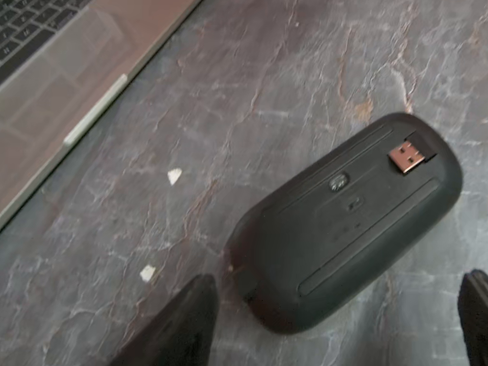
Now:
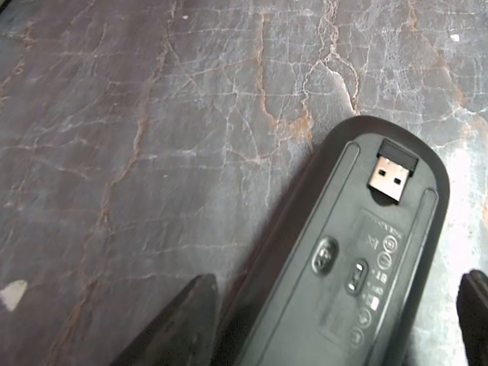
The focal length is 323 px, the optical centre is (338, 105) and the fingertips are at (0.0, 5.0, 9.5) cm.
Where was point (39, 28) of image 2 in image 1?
[210, 25]
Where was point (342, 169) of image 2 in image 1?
[372, 138]
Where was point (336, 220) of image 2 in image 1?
[354, 166]
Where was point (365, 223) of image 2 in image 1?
[376, 177]
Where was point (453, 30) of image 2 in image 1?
out of view
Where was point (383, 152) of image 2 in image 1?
[410, 139]
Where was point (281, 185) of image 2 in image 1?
[337, 145]
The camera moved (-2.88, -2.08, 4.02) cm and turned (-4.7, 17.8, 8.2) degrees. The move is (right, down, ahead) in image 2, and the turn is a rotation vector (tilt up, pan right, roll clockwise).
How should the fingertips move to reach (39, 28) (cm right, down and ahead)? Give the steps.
Match in image 1: (210, 25)
Lens distortion: small, but non-square pixels can throw off triangulation
Depth by eye ≈ 16.2 cm
Right of the camera ≈ -15.0 cm
Down from the camera ≈ -3.6 cm
Offset = (right, down, depth) - fingertips = (-15.0, -3.6, 16.2) - (0.0, 5.0, 9.5) = (-15.0, -8.6, 6.7) cm
If I closed now, would that point be between the fingertips? no
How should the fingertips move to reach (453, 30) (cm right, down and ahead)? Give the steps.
Match in image 1: out of view, so can't triangulate
Depth by eye ≈ 18.1 cm
Right of the camera ≈ 6.5 cm
Down from the camera ≈ -3.9 cm
Offset = (right, down, depth) - fingertips = (6.5, -3.9, 18.1) - (0.0, 5.0, 9.5) = (6.5, -8.9, 8.6) cm
If I closed now, would that point be between the fingertips? no
